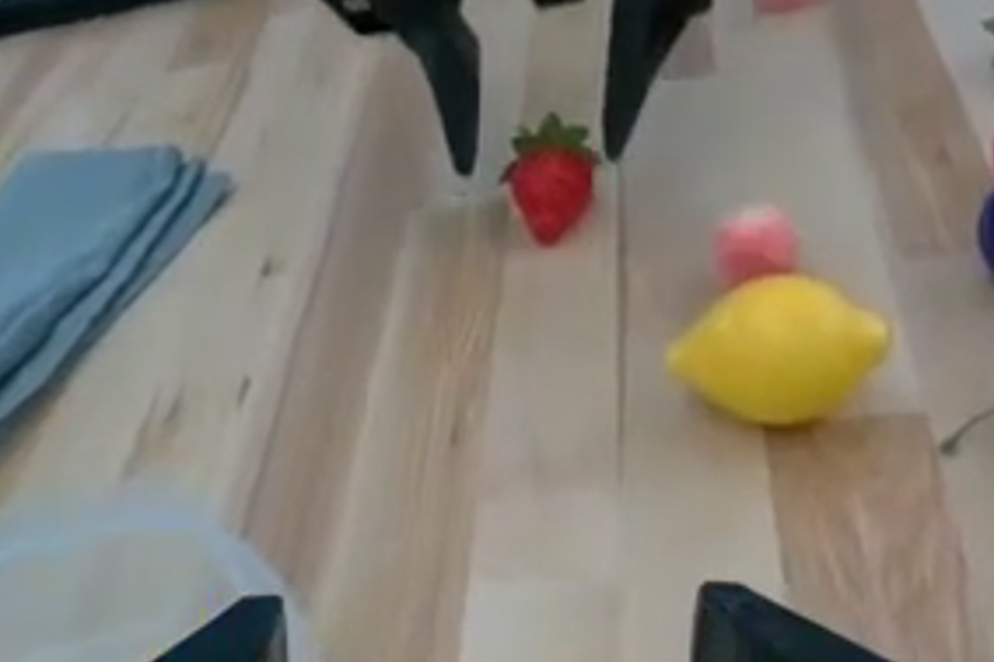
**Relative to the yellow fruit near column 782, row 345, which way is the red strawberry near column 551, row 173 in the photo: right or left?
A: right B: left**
B: left

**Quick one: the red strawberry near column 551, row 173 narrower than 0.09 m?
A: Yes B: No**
A: Yes

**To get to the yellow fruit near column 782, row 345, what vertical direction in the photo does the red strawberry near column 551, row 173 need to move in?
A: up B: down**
B: down

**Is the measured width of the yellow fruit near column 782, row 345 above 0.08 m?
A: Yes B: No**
B: No

